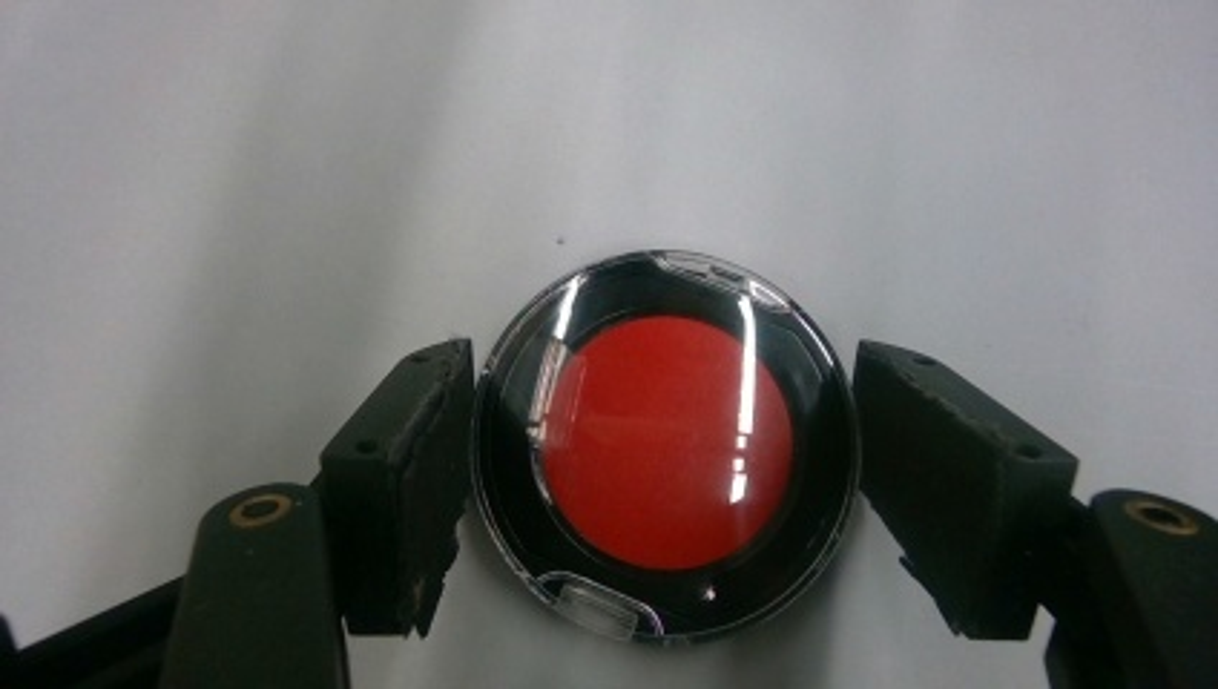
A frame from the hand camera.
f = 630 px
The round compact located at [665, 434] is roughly 5 cm across.
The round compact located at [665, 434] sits 9 cm from the camera.
